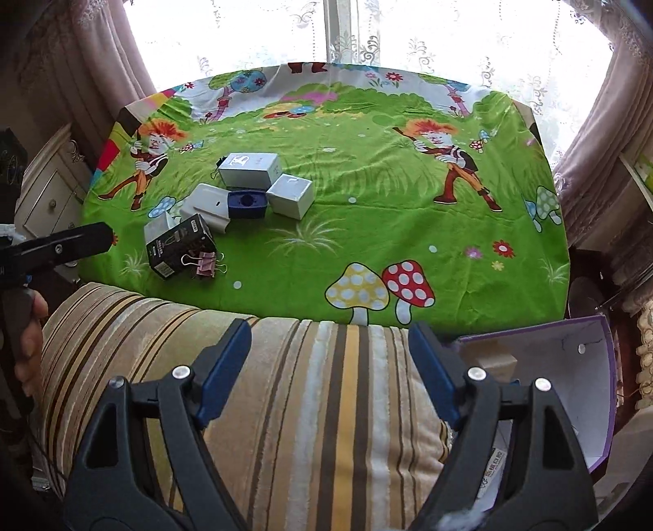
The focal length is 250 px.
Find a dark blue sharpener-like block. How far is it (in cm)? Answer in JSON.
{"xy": [246, 203], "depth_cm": 29.2}
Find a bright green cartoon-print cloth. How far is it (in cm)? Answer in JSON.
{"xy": [408, 212], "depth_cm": 31.1}
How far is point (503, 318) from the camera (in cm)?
22.7
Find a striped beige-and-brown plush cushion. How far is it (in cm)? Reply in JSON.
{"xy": [309, 391], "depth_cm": 14.2}
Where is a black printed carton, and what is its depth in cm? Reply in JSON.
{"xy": [179, 245], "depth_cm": 25.1}
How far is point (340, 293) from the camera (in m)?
0.258
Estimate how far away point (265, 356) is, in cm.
16.3
